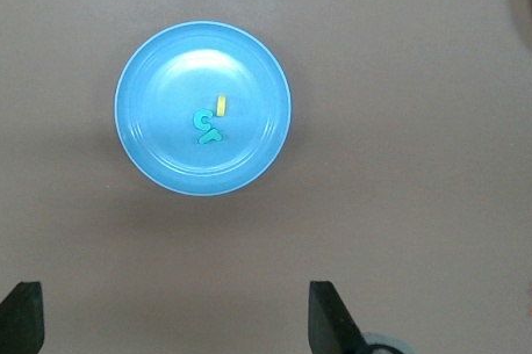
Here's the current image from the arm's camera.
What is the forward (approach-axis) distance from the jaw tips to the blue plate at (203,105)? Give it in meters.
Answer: 0.363
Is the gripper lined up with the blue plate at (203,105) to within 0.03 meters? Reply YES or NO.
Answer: NO.
